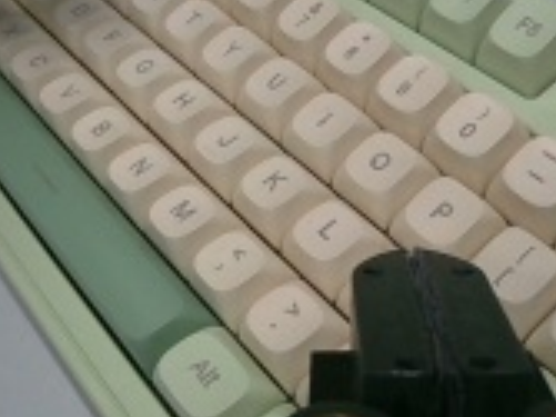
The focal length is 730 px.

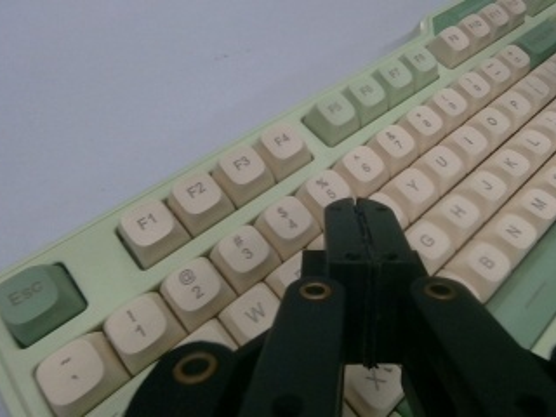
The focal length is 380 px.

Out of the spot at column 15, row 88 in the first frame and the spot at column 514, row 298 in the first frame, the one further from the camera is the spot at column 15, row 88 in the first frame.
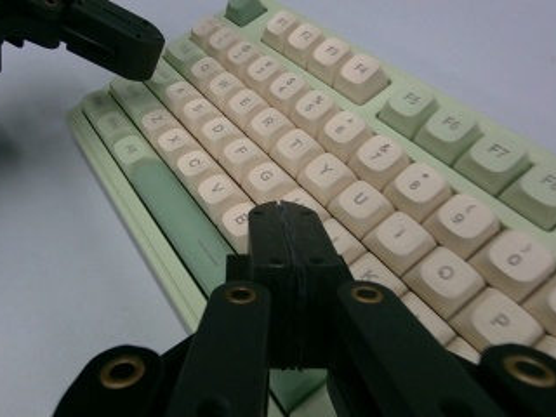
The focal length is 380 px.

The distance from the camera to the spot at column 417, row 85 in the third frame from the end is 16.2 cm.
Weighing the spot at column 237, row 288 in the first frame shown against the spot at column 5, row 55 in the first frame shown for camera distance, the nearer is the spot at column 237, row 288 in the first frame shown.
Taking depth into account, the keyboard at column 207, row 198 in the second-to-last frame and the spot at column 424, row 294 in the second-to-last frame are 8.7 cm apart.
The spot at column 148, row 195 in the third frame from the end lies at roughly 16.8 cm from the camera.
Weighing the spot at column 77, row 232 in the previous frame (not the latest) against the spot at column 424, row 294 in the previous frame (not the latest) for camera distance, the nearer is the spot at column 424, row 294 in the previous frame (not the latest).
